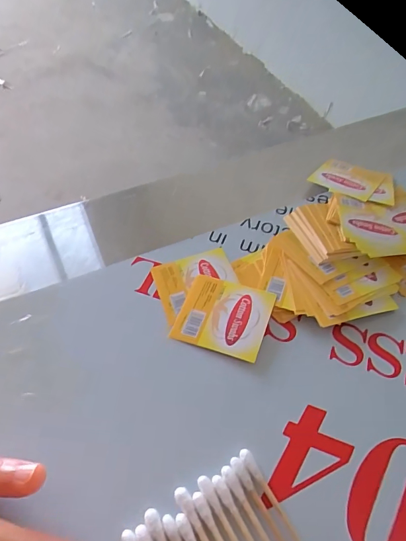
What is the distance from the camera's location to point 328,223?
0.220 meters

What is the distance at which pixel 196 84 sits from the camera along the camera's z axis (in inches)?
46.64

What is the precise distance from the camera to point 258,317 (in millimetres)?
192

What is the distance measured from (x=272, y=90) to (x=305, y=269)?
1.105m

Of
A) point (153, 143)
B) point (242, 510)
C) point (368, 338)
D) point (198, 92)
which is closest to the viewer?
point (242, 510)

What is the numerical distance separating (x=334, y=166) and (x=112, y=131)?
0.932 metres

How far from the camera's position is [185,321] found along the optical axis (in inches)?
7.61

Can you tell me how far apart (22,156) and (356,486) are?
1158 mm

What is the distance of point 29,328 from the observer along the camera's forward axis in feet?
0.635

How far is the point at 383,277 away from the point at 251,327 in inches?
3.06

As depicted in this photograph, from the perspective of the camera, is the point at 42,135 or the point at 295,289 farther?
the point at 42,135

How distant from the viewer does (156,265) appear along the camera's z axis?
8.57 inches

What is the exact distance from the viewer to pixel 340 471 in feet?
0.497

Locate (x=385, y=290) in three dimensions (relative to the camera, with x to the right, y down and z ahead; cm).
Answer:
(9.5, 1.0, 20.0)

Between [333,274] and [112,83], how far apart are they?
4.309ft

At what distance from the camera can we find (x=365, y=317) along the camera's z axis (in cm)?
19.1

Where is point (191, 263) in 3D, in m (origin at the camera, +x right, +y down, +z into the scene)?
(-0.007, -0.004, 0.216)

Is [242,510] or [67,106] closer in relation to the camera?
[242,510]

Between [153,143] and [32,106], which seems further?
[32,106]

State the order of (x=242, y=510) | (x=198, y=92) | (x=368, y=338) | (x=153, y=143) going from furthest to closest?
(x=198, y=92) > (x=153, y=143) > (x=368, y=338) > (x=242, y=510)

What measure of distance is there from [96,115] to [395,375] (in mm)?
1092

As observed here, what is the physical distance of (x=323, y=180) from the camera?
251mm

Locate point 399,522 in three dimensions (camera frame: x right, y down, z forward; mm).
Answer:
(72, 92, 141)
